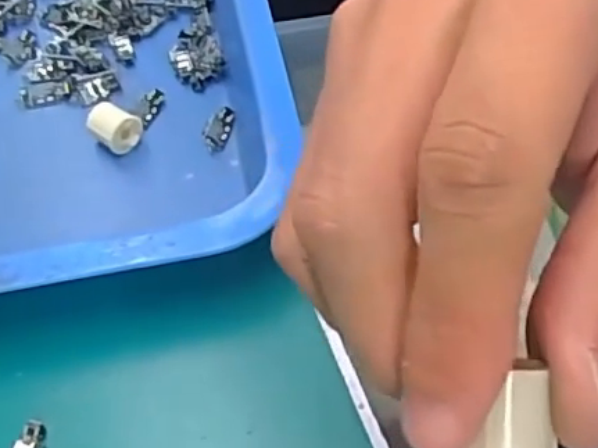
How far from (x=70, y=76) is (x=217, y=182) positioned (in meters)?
0.10

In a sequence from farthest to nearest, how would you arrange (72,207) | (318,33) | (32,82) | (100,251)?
(318,33)
(32,82)
(72,207)
(100,251)

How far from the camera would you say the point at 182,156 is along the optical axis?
0.38 meters

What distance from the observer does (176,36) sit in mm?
423

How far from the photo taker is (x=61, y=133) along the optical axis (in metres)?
0.38

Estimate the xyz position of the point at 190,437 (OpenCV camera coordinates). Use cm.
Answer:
(-4.1, 8.2, 29.9)

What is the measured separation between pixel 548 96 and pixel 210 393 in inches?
8.71

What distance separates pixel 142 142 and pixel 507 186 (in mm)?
293

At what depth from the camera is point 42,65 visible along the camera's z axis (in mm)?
404

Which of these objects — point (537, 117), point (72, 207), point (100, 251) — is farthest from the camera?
point (72, 207)

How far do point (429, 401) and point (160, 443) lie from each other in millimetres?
202

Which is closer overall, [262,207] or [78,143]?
[262,207]

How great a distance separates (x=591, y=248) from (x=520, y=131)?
33 mm

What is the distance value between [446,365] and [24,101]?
332mm

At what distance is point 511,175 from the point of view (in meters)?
0.11

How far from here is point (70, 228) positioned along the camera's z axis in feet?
1.17

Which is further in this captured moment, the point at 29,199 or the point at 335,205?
the point at 29,199

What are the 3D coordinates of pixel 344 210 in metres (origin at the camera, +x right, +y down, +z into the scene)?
(0.007, -0.002, 0.125)

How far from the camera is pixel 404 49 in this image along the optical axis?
5.18 inches

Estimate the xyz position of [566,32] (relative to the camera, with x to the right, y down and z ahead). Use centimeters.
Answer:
(4.1, -2.9, 11.7)

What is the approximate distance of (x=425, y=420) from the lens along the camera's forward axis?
118mm

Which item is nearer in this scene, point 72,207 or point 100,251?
point 100,251

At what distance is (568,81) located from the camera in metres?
0.12
